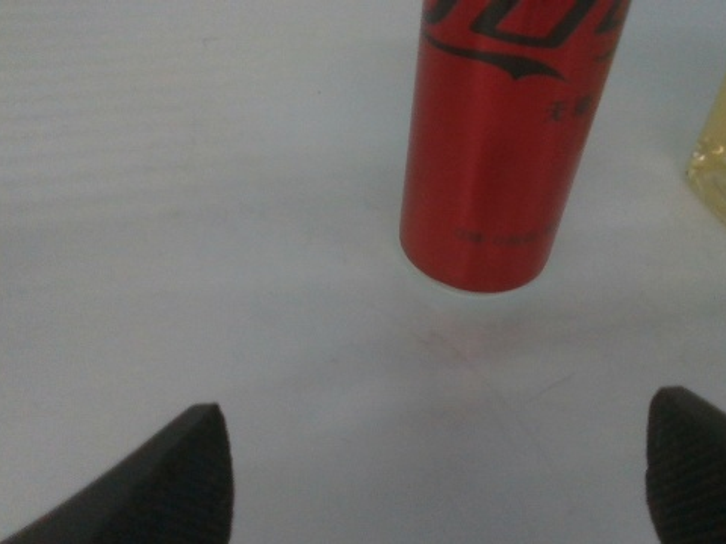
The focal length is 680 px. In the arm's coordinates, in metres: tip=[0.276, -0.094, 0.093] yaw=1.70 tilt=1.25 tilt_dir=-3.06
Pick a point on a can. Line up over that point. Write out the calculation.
Can: at (502, 151)
Where the gripper would land: below the image
Gap right in the image: about 0.022 m
Gap up in the image: about 0.102 m
Image right, in the arm's axes = (cos(yaw), sin(yaw)) = (cos(1.70), sin(1.70)) = (-0.129, 0.992)
Image up, in the arm's axes = (-sin(yaw), cos(yaw)) = (-0.992, -0.129)
Move = gap right * image right + gap up * image up = 0.022 * (-0.129, 0.992) + 0.102 * (-0.992, -0.129) = (-0.104, 0.009) m
Target = tip + move = (0.276, -0.094) + (-0.104, 0.009) = (0.172, -0.085) m
Distance to move = sqrt((-0.104)^2 + 0.009^2) = 0.104 m
Lined up before the move (within 0.02 m)? 0.104 >= 0.02, so no
